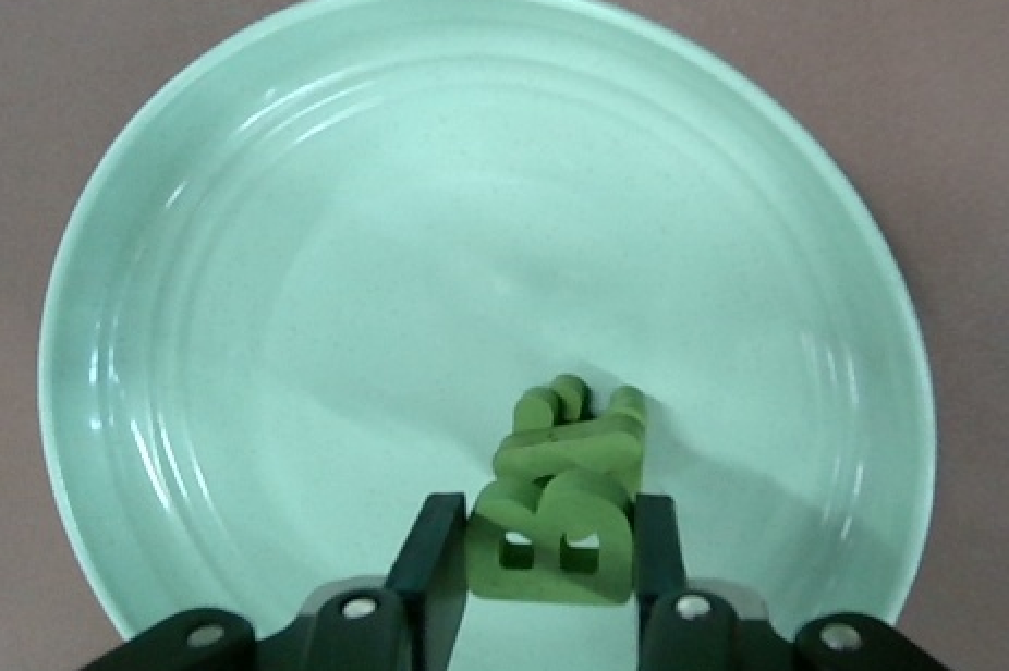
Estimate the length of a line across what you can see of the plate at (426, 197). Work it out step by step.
True size ≈ 18.6 cm
Edges: (46, 308), (909, 303)
Size in pixels = √((909 - 46)² + (308 - 303)²) = 863 px
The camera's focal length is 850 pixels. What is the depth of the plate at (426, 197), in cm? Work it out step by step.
Depth = focal length · true size / size in pixels = 850 · 18.6 / 863 = 18.3 cm
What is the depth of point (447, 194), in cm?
19.8
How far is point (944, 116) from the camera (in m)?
0.186
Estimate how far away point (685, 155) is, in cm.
18.7
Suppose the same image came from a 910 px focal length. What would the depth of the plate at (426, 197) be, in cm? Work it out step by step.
Depth = focal length · true size / size in pixels = 910 · 18.6 / 863 = 19.6 cm
